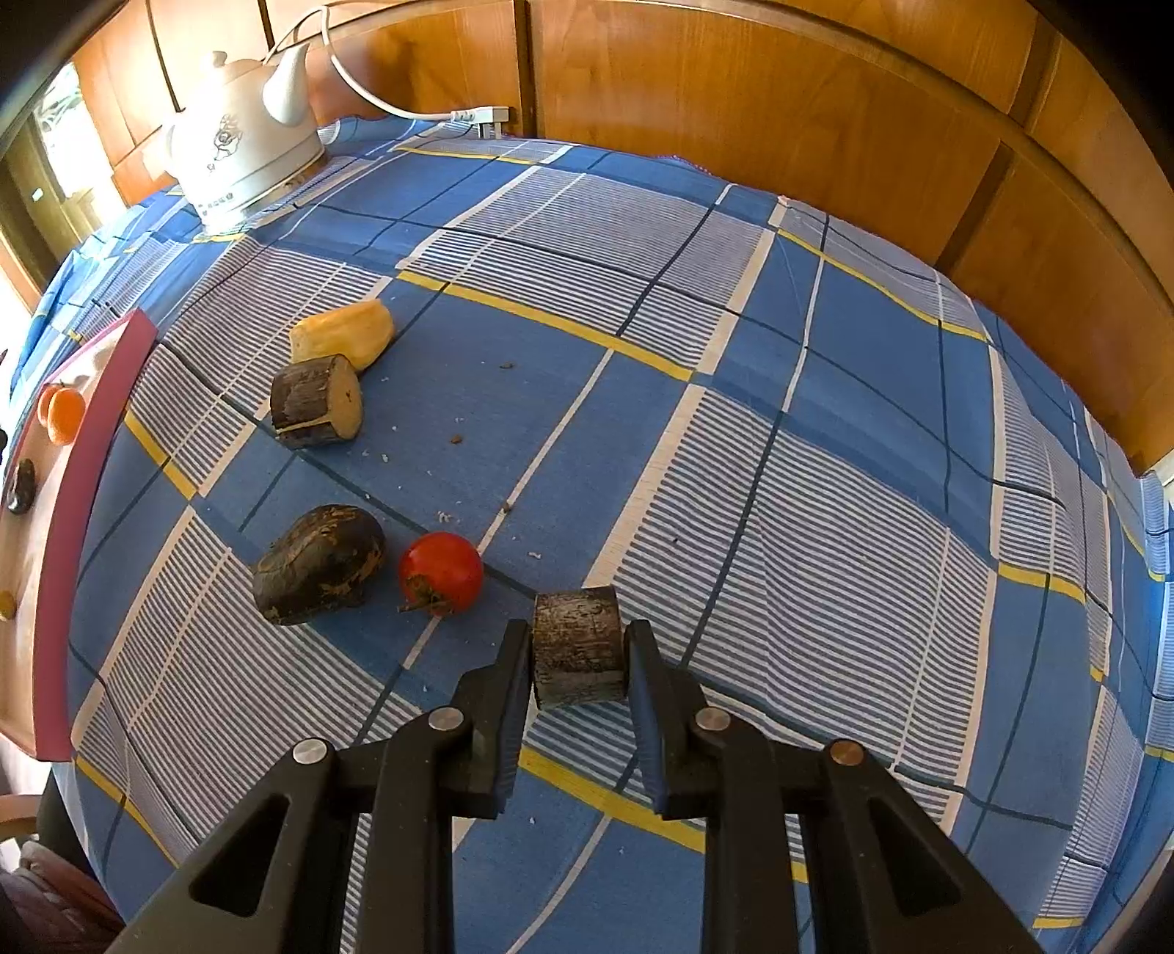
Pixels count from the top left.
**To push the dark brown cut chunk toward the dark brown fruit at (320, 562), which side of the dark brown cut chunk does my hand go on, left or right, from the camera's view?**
Right

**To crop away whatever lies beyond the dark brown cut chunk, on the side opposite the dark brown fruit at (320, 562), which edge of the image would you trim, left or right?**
Right

